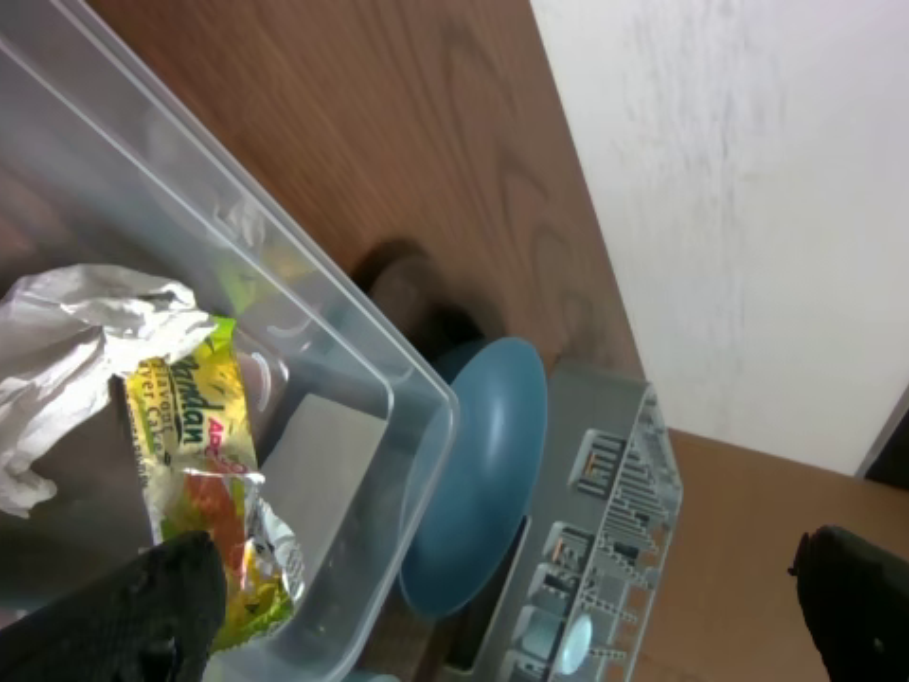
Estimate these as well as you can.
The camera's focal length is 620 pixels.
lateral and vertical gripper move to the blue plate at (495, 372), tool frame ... 1 cm left and 16 cm down
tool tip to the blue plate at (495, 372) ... 38 cm
